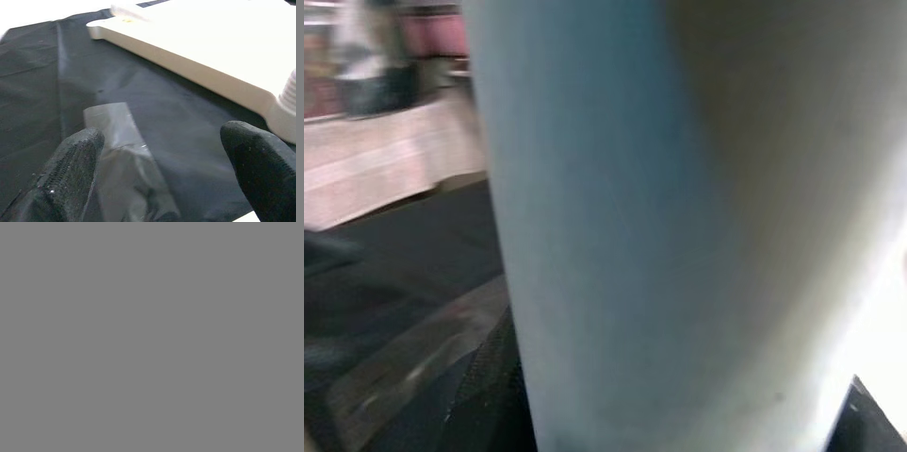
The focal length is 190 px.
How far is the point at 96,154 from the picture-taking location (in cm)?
9.0

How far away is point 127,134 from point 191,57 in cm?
14.2

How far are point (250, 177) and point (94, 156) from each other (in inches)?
2.67

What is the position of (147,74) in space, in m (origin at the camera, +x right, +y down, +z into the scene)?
(-0.004, -0.060, 0.309)

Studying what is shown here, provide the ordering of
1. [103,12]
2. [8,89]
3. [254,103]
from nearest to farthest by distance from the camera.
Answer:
[254,103] → [8,89] → [103,12]

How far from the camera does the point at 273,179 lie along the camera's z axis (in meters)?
0.064

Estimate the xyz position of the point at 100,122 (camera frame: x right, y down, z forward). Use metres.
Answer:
(-0.060, 0.014, 0.229)

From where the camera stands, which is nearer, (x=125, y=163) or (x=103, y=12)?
(x=125, y=163)

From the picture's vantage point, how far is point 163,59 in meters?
0.304

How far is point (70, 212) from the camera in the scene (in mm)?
64

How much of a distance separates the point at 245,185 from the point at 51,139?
0.213 metres

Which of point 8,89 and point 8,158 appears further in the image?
point 8,89

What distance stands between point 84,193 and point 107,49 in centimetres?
37.4

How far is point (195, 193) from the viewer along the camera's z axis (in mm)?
156

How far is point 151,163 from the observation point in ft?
0.593

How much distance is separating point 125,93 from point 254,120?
0.169 meters

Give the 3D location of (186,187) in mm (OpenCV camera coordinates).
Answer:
(31, 65, 160)

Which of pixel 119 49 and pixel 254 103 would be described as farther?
pixel 119 49

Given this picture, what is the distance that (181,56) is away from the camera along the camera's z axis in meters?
0.271

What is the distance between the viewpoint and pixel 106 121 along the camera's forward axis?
22.9 centimetres

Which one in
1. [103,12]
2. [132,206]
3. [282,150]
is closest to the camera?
[282,150]

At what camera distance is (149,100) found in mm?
256

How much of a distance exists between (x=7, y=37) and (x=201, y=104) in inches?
23.64
